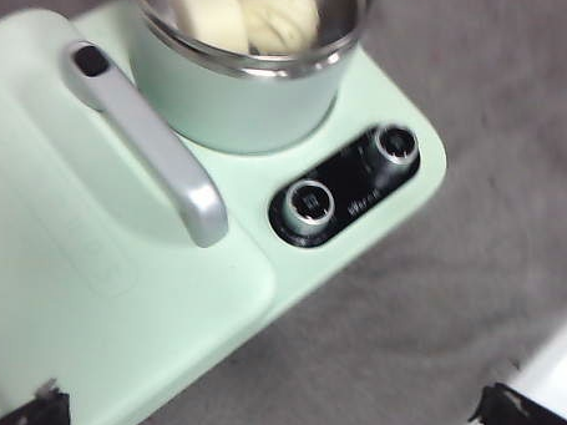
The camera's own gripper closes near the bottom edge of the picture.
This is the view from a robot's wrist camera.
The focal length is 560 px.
Should the hand be moved left or right to match up with the plain bun near 207,5?
Left.
Could you estimate how far the ridged bun near 279,8 is from the fingertips of the gripper?
312 mm.
The plain bun near 207,5: how far in front of the fingers, along the direction the hand points?
279 mm.
